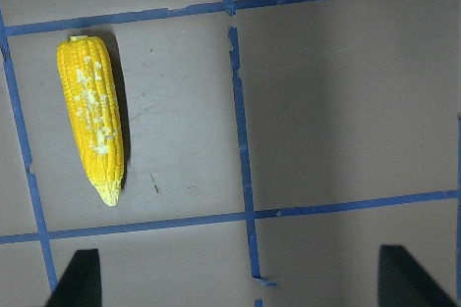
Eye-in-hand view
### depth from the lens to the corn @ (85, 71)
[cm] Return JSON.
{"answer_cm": 43.3}

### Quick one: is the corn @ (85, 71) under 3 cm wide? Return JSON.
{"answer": false}

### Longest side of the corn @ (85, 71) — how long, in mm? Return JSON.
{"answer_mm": 181}

